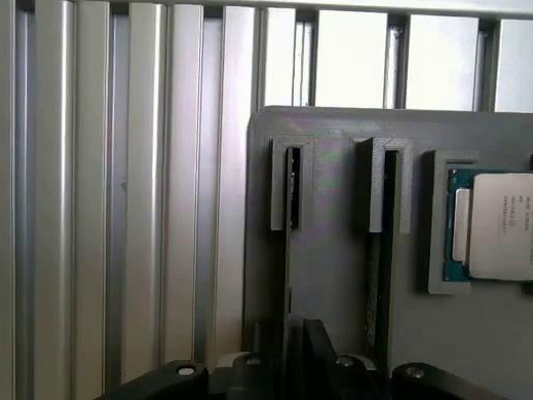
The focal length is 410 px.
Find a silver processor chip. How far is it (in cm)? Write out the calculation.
Position in the image: (519, 207)
Opposite edges: (514, 279), (520, 172)
Apparent span = sqrt((520 - 514)**2 + (279 - 172)**2) = 107 px
Physical span ~ 4.2 cm
Depth = focal length * physical span / apparent span = 410 * 4.2 / 107 = 16.1 cm
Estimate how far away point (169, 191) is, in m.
0.178
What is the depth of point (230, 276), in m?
0.179
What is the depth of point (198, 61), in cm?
17.5
